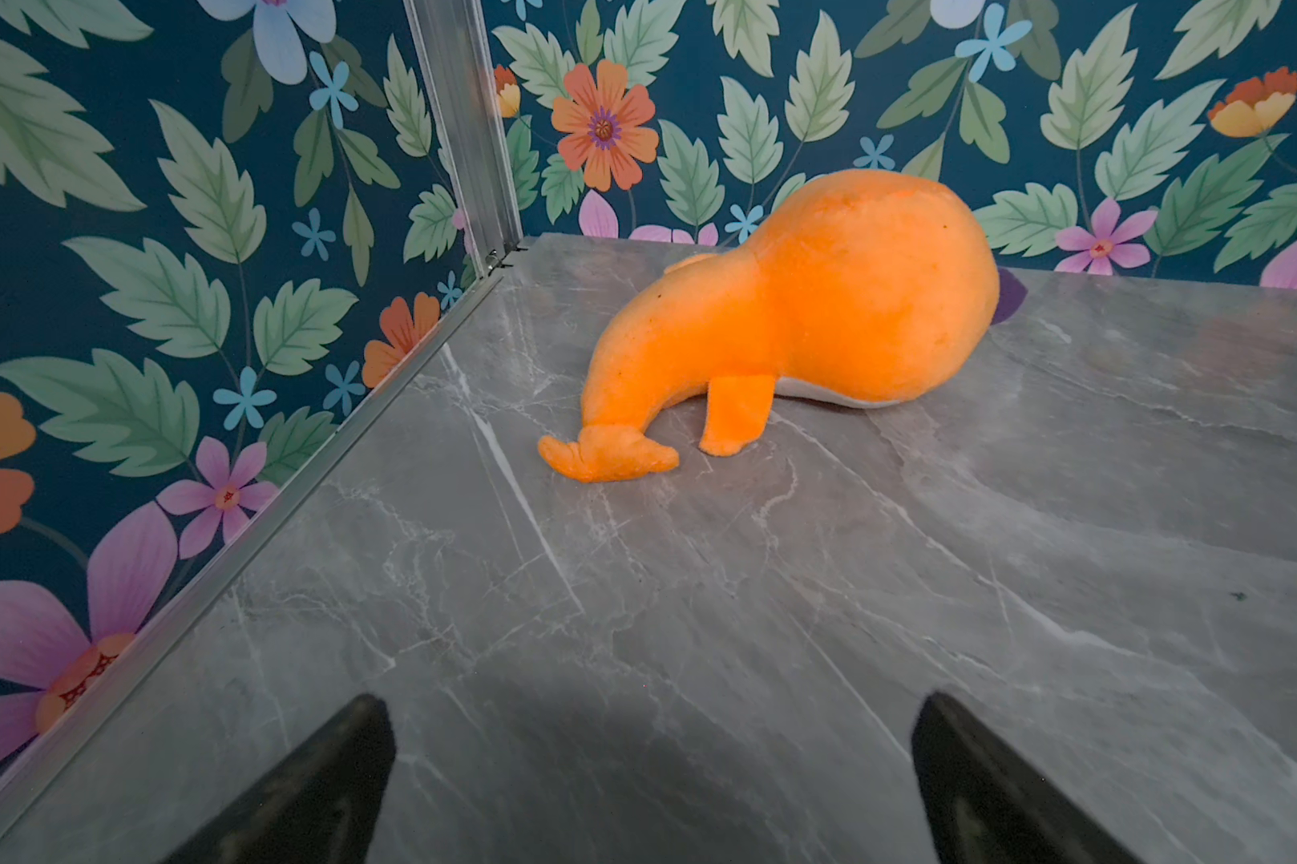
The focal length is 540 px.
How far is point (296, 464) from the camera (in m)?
0.320
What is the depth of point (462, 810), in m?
0.161
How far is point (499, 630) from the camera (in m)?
0.202
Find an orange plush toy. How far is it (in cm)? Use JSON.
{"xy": [844, 310], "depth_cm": 22.8}
